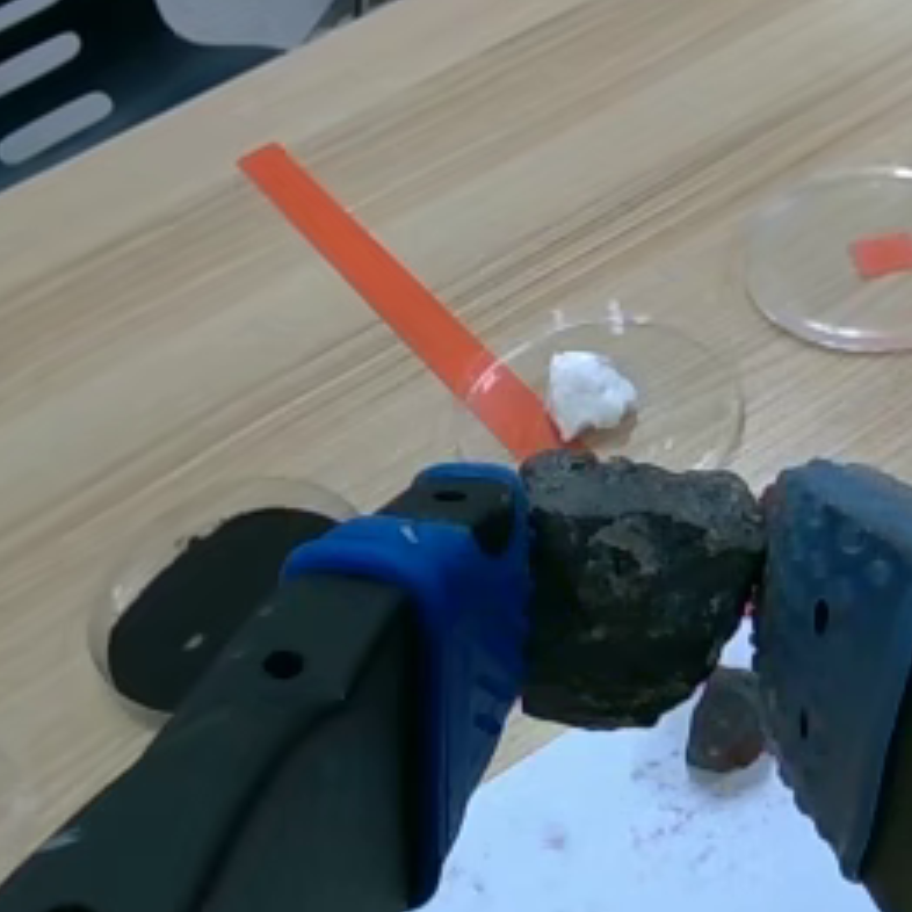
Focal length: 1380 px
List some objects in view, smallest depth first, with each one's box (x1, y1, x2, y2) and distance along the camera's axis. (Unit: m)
1. black powder: [108, 508, 338, 714], 0.404 m
2. clear petri dish: [87, 477, 355, 728], 0.410 m
3. white powder clump: [547, 352, 637, 439], 0.426 m
4. clear petri dish: [446, 313, 745, 470], 0.435 m
5. orange plastic strip: [240, 146, 567, 463], 0.486 m

